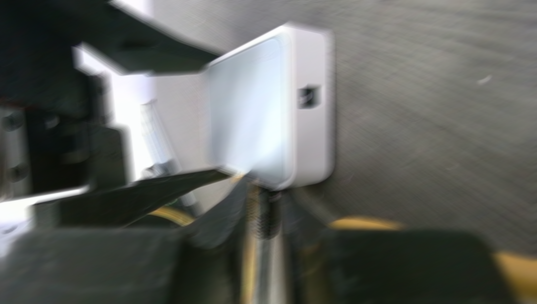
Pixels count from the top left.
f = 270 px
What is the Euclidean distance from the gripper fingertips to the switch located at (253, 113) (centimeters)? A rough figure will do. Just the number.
4
